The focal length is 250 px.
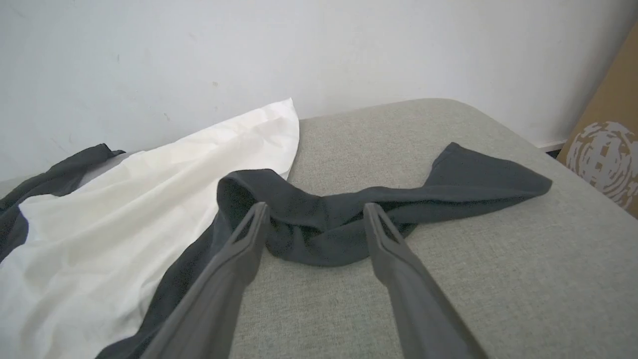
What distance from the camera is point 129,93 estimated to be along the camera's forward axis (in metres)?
0.482

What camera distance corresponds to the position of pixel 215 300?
64 millimetres

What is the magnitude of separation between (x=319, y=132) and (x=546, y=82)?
0.646 meters

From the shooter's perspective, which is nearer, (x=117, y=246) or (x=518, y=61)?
(x=117, y=246)

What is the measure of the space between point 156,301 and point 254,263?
0.139 meters

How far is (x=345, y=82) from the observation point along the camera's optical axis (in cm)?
52.7

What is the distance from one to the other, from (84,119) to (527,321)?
75.2 centimetres

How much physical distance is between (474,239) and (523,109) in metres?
0.653

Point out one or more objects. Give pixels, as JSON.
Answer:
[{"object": "cardboard box", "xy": [605, 150]}]

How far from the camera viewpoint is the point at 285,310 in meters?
0.168

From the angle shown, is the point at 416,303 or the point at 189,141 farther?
the point at 189,141

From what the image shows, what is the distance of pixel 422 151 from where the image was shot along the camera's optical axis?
0.294m

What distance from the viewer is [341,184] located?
258 mm

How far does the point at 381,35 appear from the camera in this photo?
474mm

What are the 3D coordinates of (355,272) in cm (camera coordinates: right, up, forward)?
(2.9, -7.0, 18.2)

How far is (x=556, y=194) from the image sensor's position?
0.230 metres

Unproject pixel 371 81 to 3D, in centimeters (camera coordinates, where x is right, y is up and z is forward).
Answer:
(11.9, 21.2, 53.3)

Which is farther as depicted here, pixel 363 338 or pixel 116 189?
pixel 116 189
